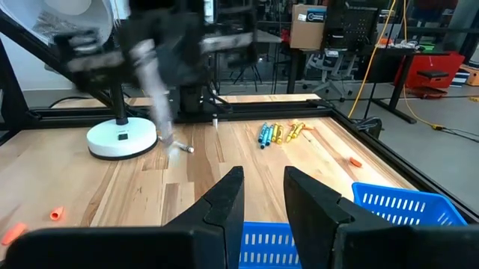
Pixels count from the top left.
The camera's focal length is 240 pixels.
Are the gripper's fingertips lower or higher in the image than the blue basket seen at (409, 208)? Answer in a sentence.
The gripper's fingertips are higher in the image.
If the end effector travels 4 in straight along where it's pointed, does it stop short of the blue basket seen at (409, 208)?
Yes
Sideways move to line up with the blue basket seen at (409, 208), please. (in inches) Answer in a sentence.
The horizontal offset in the image from the tool tip to the blue basket seen at (409, 208) is 7.7 in to the right.
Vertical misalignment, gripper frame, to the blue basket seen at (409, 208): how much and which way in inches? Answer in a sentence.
To line the gripper up with the blue basket seen at (409, 208) in its own frame, it must move 5.4 in down.
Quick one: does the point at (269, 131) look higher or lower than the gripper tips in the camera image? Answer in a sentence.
The point at (269, 131) is higher in the camera image.
